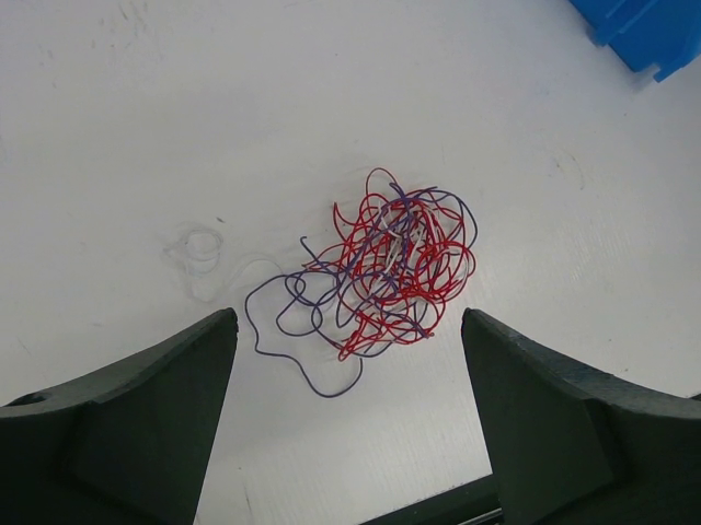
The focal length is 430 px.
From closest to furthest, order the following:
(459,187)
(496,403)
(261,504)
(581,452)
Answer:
(581,452) → (496,403) → (261,504) → (459,187)

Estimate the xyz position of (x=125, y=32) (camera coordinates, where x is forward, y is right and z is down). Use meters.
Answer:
(0.374, -0.200, -0.209)

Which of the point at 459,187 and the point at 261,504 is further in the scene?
the point at 459,187

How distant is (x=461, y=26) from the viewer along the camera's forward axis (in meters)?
0.397

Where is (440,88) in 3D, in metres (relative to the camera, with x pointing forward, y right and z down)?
(0.388, 0.079, -0.165)

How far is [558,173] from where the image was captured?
15.27 inches

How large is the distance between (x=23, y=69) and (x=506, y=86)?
42.4cm

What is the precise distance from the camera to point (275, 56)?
1.248ft

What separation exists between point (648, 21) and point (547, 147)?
12.4 cm

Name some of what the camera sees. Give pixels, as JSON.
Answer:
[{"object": "purple strand", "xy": [287, 329]}]

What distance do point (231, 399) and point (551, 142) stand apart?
36.0cm

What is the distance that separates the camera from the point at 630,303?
0.380 m

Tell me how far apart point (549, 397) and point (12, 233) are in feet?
1.364

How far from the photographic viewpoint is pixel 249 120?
1.220ft

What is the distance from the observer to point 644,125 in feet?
1.312

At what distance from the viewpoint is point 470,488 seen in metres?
0.354

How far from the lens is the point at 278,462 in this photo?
34.4 cm
